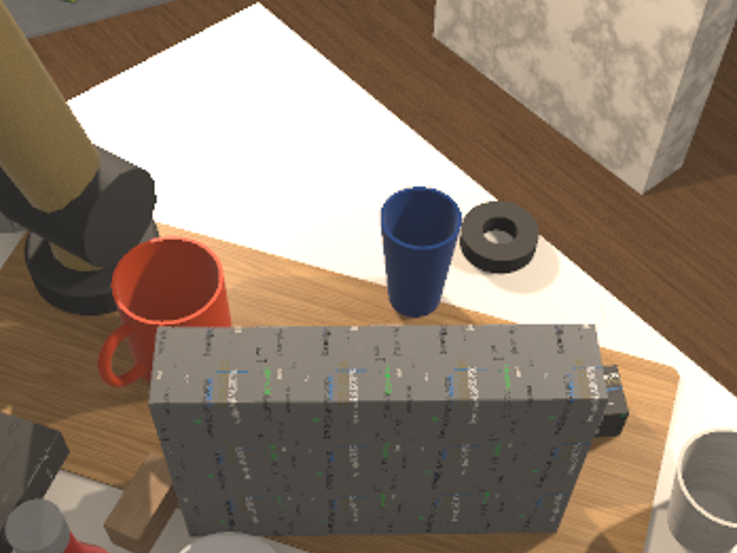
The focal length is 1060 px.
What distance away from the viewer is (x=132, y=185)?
2.783 feet

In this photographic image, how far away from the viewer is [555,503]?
75.2 cm

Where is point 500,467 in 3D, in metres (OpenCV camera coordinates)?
(0.089, 0.129, 0.705)

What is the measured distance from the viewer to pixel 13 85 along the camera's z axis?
70.3cm

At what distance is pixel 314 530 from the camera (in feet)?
2.564

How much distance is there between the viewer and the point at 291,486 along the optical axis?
722mm

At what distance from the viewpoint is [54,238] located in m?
0.844

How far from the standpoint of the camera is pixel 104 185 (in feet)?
2.687

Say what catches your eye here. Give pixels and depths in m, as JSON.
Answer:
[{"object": "mug", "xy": [162, 295], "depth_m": 0.889}]

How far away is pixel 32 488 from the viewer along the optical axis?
0.783 m
